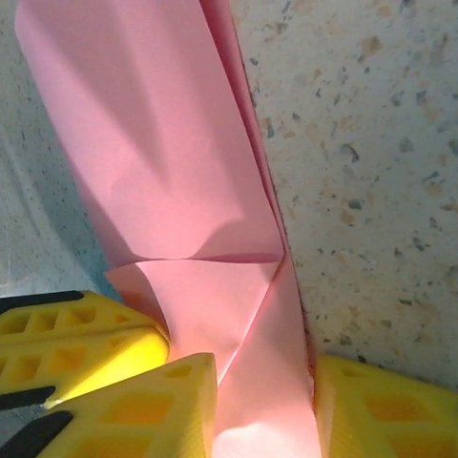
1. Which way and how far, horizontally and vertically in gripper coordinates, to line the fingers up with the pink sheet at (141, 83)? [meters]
You'd move 0.038 meters left and 0.063 meters up.
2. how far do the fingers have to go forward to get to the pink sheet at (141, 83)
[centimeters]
I'd say 5.6 centimeters.
